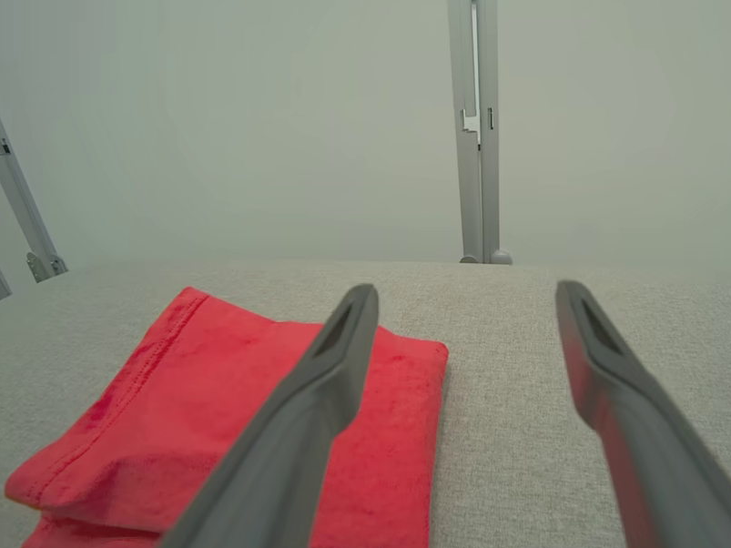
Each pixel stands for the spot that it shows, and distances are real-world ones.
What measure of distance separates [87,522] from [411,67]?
71.0 centimetres

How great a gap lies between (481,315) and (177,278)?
1.251ft

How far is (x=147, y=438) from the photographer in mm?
264

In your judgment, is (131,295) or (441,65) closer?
(131,295)

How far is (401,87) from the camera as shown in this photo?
763mm

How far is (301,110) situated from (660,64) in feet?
2.01

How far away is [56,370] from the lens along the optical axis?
434 mm

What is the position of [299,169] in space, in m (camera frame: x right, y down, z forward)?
(-0.124, -0.203, 0.900)

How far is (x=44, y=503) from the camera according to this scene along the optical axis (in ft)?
0.82

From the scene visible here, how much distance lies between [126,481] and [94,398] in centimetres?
16.1

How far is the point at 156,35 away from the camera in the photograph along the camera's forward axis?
0.88 metres

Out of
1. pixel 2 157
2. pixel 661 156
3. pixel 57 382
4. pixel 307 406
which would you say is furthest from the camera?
pixel 2 157

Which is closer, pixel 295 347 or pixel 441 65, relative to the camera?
pixel 295 347

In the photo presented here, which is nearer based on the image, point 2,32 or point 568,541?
point 568,541

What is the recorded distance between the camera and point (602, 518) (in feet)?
0.70

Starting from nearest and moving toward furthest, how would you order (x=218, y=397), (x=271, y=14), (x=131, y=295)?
1. (x=218, y=397)
2. (x=131, y=295)
3. (x=271, y=14)

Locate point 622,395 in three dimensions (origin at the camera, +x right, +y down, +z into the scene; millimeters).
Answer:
(44, 21, 72)

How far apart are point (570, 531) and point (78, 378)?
394mm

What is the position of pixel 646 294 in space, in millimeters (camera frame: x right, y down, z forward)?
(266, 20, 392)

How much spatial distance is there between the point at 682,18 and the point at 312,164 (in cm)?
66.4

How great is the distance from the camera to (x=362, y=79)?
2.563 ft

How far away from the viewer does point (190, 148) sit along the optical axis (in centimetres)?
97.1

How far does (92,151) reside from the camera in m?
1.06
